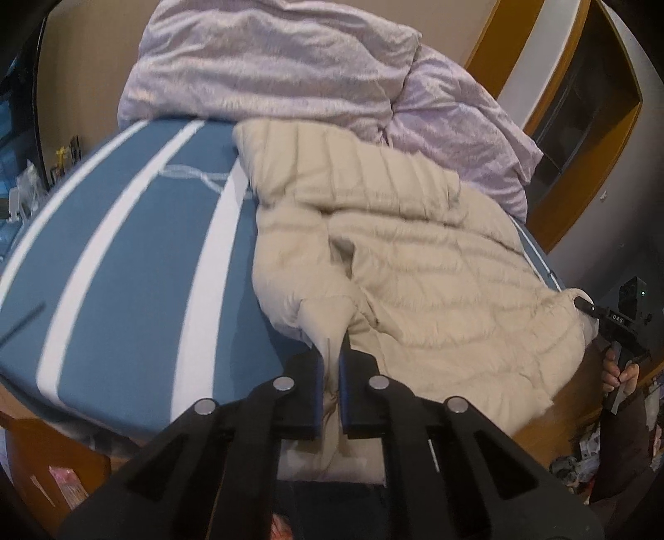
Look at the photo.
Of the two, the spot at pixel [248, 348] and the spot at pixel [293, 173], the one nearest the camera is the spot at pixel [248, 348].
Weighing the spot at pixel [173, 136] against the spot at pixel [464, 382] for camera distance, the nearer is the spot at pixel [464, 382].
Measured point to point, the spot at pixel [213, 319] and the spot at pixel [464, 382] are 7.7 inches apart.
